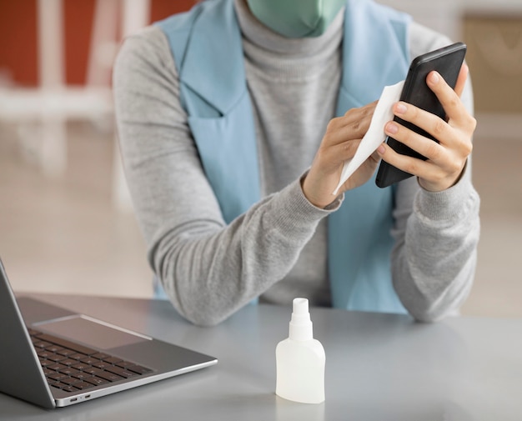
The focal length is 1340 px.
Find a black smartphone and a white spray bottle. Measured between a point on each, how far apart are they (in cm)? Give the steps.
Black smartphone: at (422, 101), depth ≈ 124.9 cm
White spray bottle: at (300, 359), depth ≈ 117.2 cm
Gap across the image ≈ 25.9 cm
Depth gap = 124.9 − 117.2 = 7.7 cm
Straight-line distance = √(gap across the image² + depth gap²) = √(25.9² + 7.7²) = 27.0 cm
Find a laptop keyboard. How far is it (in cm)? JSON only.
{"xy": [79, 363], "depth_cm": 125.5}
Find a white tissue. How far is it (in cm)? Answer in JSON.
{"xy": [373, 131], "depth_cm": 119.2}
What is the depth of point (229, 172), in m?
1.60
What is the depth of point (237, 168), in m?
1.61
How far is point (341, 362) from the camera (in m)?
1.30
